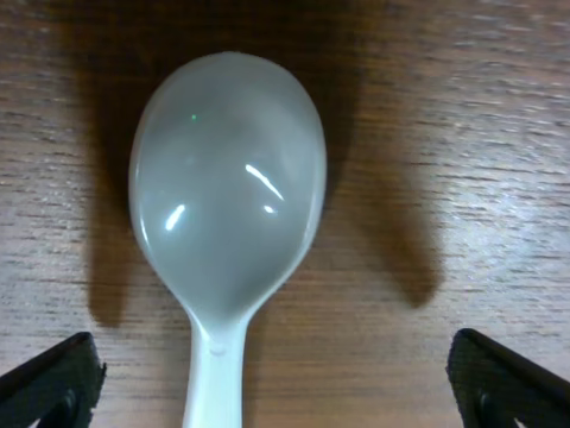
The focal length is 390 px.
<question>camera to the spot at <403, 306> distance pls</question>
<answer>About 10.2 centimetres.</answer>
<question>Between the spot at <185, 178> and the spot at <248, 359>, what's closest to the camera?</question>
<answer>The spot at <185, 178>.</answer>
<question>Estimate the true distance between the spot at <358, 132> and the spot at <185, 178>.</question>
<answer>About 3.2 centimetres.</answer>
<question>Depth reading at the spot at <90, 175>?</question>
<answer>About 7.3 centimetres.</answer>
<question>Compute the depth of the spot at <358, 132> in camera coordinates.</question>
<answer>About 7.0 centimetres.</answer>
<question>distance from camera to the spot at <419, 188>?</question>
<answer>About 7.9 centimetres.</answer>
<question>Give me the depth of the spot at <100, 156>.</question>
<answer>About 7.0 centimetres.</answer>
